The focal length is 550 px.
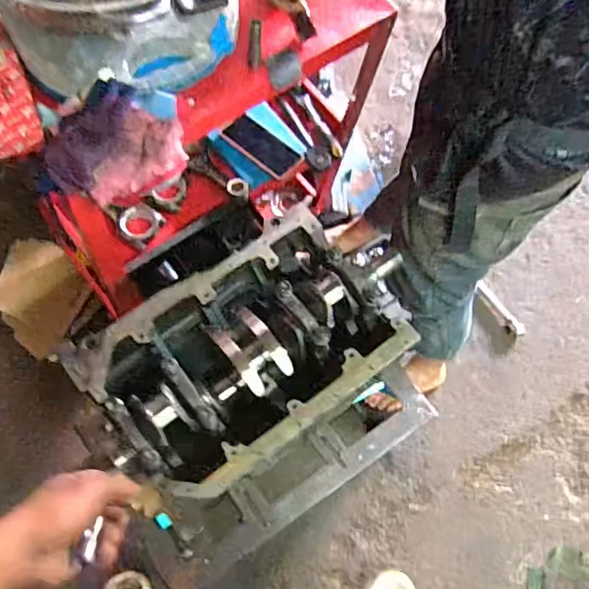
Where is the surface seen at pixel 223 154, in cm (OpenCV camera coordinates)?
(-15.6, -28.4, 117.7)

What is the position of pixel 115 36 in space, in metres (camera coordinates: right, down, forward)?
(-0.256, -0.356, 0.791)

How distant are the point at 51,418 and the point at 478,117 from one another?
1380 mm

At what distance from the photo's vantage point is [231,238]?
3.928 feet

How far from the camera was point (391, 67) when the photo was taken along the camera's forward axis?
1.866 meters

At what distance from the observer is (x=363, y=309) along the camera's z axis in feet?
2.908

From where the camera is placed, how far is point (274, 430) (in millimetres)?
754

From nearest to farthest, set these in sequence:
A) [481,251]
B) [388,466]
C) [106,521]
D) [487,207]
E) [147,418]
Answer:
[106,521], [147,418], [487,207], [481,251], [388,466]

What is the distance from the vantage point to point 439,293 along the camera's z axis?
1047mm

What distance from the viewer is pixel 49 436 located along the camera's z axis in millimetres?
1541

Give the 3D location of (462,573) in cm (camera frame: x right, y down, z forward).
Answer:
(40.9, 69.9, 133.9)

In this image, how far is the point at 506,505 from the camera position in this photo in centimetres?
141.2

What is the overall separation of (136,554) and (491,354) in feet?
3.487

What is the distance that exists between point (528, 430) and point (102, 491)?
52.59 inches

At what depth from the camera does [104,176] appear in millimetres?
761

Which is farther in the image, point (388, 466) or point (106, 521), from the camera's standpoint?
point (388, 466)

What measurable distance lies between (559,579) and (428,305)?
2.746 ft

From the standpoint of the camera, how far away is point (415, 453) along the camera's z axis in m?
1.425

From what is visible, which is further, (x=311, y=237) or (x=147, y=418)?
(x=311, y=237)

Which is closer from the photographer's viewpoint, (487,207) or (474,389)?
(487,207)

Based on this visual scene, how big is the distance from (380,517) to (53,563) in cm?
109.8

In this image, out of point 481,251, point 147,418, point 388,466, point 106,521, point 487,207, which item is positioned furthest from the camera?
point 388,466

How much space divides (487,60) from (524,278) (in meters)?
1.111
